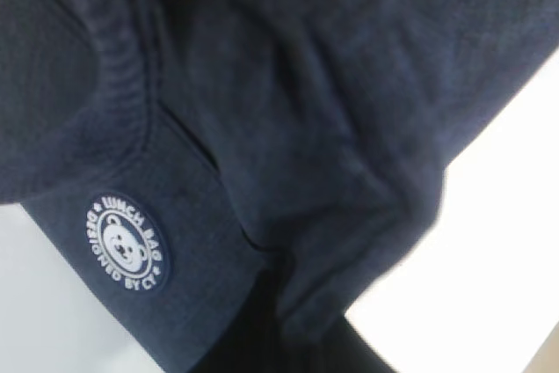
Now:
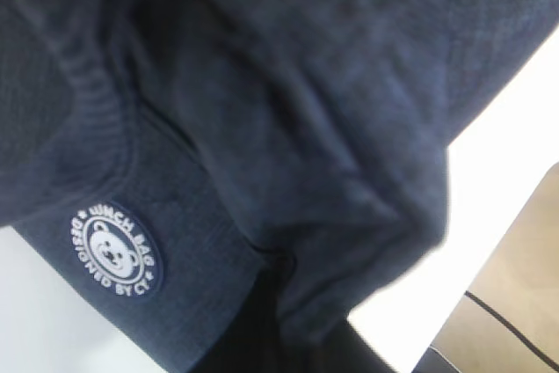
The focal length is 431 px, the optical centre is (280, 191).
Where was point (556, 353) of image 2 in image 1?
out of view
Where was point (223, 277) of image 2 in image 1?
moved
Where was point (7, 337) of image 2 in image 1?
out of view
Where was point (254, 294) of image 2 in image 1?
on the gripper
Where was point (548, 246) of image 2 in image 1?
out of view
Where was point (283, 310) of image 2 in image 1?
on the gripper
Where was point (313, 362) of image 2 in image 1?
on the gripper
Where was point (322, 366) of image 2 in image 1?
on the gripper
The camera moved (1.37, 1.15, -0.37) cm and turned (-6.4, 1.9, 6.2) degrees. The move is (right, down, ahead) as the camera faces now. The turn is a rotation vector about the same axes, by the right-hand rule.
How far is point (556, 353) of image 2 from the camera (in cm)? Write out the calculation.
In image 1: out of view, so can't triangulate
Estimated depth ≈ 103.3 cm
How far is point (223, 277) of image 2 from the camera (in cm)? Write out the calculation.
In image 1: it moved, so can't triangulate
Estimated depth ≈ 11.9 cm
